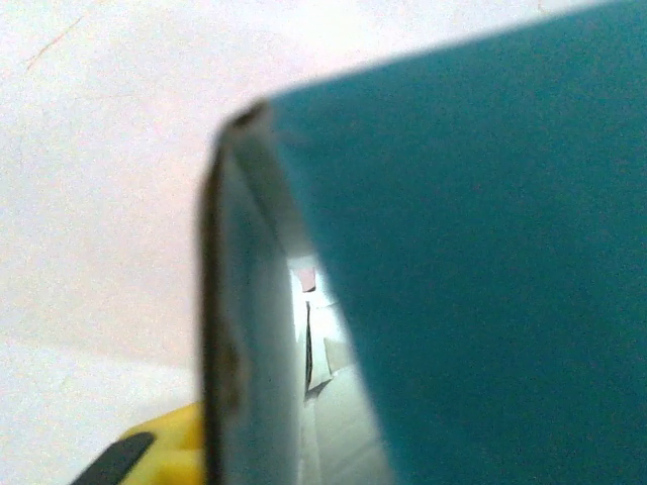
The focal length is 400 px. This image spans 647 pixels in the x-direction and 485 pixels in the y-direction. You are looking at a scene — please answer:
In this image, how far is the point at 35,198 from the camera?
0.163m

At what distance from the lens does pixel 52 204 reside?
6.36 inches

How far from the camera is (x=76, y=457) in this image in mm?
131

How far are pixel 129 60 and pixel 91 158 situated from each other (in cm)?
5.3

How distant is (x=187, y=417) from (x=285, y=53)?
0.166 meters

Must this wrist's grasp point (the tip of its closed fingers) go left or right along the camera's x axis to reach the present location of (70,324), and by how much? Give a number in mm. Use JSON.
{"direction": "left", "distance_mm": 95}

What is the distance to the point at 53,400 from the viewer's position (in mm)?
137

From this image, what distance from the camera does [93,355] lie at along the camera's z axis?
0.464 ft

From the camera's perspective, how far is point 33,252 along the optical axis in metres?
0.155

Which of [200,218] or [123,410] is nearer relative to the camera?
[123,410]

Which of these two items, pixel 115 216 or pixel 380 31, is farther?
pixel 380 31

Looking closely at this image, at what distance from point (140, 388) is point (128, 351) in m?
0.014

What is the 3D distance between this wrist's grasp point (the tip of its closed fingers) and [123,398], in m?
0.085

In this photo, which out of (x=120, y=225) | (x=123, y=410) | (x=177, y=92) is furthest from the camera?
(x=177, y=92)

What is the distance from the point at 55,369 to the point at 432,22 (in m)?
0.217

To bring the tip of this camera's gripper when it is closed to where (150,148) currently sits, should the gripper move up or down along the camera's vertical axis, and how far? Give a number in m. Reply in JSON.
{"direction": "up", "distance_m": 0.075}

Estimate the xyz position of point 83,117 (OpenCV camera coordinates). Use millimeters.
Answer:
(-107, -55, 176)

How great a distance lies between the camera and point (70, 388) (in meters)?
0.138

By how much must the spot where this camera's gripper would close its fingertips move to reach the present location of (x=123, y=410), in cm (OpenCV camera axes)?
(-7.0, 2.3, 4.2)

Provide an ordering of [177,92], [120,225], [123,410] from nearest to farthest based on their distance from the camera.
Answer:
[123,410] → [120,225] → [177,92]

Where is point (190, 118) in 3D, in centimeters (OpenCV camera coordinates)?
(-5.9, -5.4, 17.4)

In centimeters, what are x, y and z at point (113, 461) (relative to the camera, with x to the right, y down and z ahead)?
(-3.0, 3.2, 5.7)

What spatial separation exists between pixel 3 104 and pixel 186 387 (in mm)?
155

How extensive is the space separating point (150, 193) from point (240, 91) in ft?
0.199

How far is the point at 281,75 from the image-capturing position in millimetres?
181

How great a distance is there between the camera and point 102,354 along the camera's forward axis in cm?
14.1

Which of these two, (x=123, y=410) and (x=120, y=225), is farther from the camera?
(x=120, y=225)
